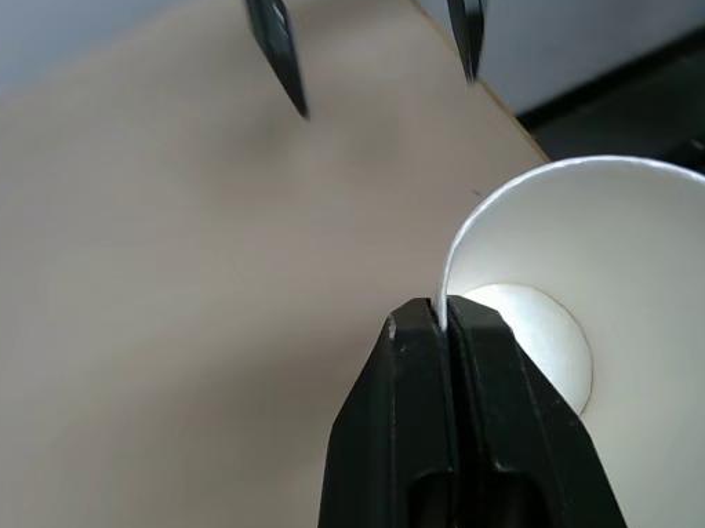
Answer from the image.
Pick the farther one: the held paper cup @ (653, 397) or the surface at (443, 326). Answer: Of the pair the held paper cup @ (653, 397) and the surface at (443, 326), the one farther out is the held paper cup @ (653, 397).
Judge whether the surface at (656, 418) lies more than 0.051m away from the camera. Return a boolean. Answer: True
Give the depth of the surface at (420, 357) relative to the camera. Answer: In camera coordinates, the surface at (420, 357) has a depth of 0.071m.
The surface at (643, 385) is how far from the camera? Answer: Relative to the camera, the surface at (643, 385) sits at a depth of 0.130m.
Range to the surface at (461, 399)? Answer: Measured from the camera, the surface at (461, 399) is 0.069m away.
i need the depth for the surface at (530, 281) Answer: Looking through the camera, the surface at (530, 281) is about 0.147m away.
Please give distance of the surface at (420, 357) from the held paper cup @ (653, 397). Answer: Measured point to point, the surface at (420, 357) and the held paper cup @ (653, 397) are 0.086m apart.
